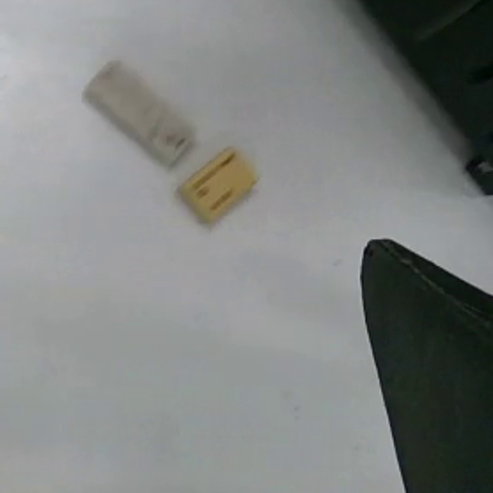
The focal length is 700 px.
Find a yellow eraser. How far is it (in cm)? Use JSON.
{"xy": [217, 183], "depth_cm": 33.2}
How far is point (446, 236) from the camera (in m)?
0.366
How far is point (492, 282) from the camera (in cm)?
36.8
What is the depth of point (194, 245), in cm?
33.5
